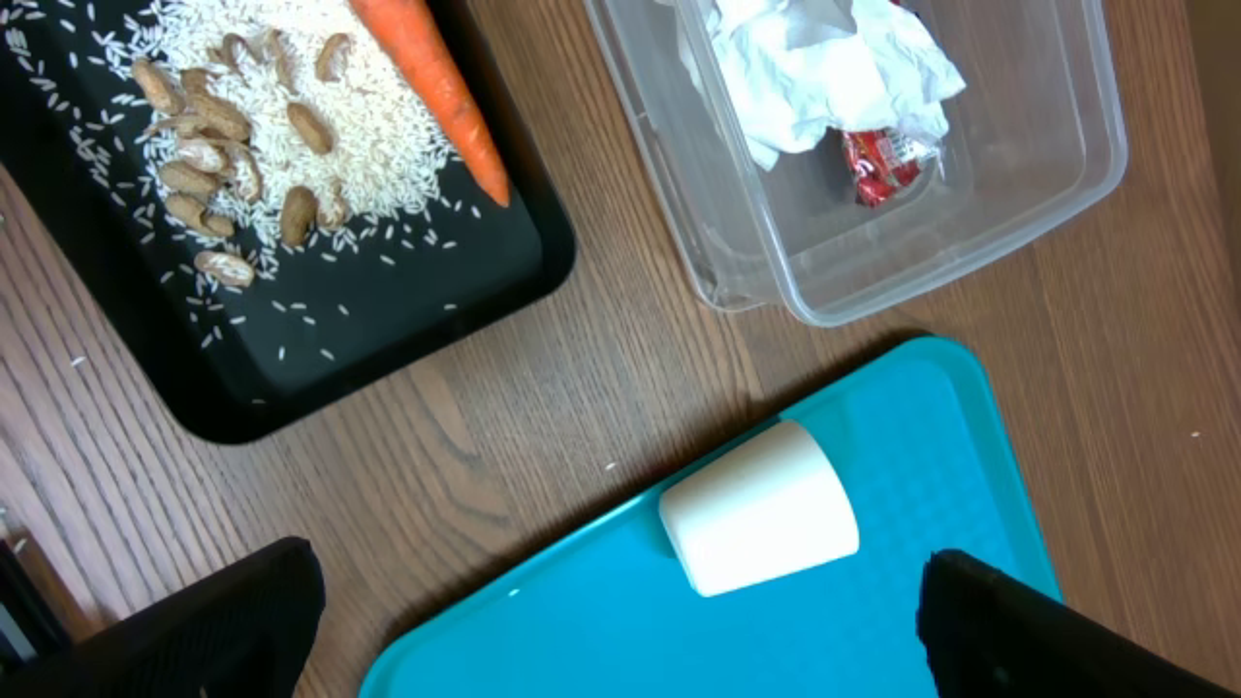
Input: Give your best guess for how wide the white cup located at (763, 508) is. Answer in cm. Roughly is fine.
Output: That'd be about 9 cm.
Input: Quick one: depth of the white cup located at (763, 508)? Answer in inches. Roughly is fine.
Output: Its depth is about 13 in.
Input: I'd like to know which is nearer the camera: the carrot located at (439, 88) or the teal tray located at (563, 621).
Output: The carrot is closest.
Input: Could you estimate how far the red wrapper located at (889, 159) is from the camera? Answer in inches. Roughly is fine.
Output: Around 13 in.
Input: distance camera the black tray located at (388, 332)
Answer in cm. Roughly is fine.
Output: 31 cm from the camera.
